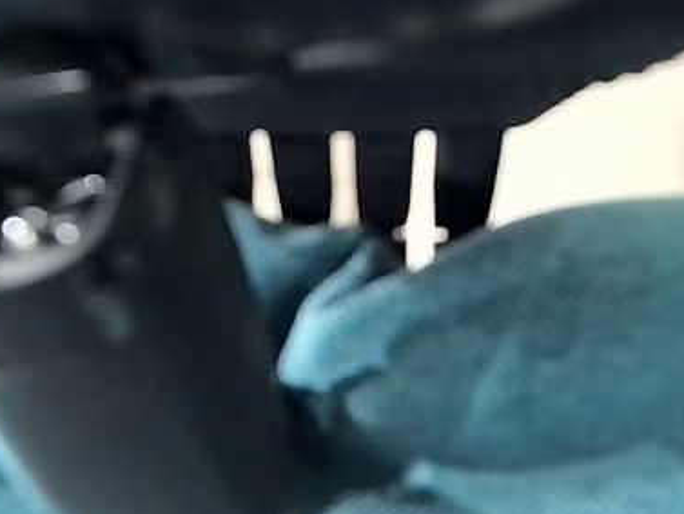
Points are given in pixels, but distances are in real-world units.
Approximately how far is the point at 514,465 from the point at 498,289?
0.111ft

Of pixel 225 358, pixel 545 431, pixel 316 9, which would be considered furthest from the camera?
pixel 545 431

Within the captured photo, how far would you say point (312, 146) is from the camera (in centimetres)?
11.3

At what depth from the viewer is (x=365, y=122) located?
7.3cm

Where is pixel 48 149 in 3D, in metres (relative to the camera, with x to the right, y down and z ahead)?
(-0.033, -0.012, 0.065)

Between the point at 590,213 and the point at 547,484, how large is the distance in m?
0.054

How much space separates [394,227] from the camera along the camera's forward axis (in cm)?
12.3

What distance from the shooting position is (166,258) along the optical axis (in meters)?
0.067

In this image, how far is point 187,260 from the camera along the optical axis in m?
0.070

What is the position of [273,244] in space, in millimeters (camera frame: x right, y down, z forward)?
(-14, -3, 113)

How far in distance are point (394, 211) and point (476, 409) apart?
46mm

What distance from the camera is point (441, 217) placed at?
0.122 meters

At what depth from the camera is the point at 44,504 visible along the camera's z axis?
84 millimetres

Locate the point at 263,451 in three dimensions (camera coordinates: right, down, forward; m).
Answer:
(-0.012, 0.031, 0.090)

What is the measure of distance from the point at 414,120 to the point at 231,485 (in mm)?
62

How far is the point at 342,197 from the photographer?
0.122 meters

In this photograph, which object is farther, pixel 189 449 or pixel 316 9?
pixel 189 449

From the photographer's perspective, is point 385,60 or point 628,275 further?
point 628,275

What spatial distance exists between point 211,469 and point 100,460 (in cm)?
1.5

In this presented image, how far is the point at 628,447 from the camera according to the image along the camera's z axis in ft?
0.339

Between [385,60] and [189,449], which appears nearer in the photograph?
[385,60]

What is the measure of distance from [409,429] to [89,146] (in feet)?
0.243

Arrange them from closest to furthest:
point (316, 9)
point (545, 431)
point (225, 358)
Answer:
point (316, 9)
point (225, 358)
point (545, 431)
